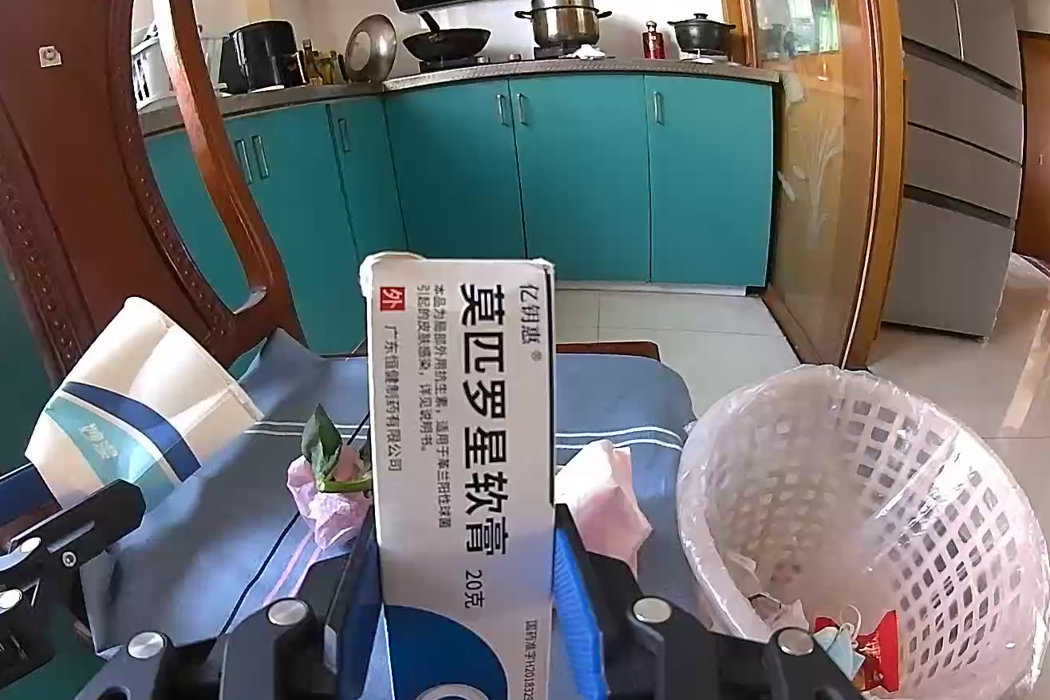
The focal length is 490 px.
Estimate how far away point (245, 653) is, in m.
0.064
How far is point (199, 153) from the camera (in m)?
0.413
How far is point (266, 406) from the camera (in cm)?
48.1
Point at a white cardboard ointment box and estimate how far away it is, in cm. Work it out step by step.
Position in the image: (459, 484)
Edge pixels: (375, 508), (551, 504)
Apparent span = sqrt((551 - 375)^2 + (508 - 504)^2) = 176 px
True span ≈ 3.9 cm
Depth = focal length * true span / apparent span = 490 * 3.9 / 176 = 10.9 cm
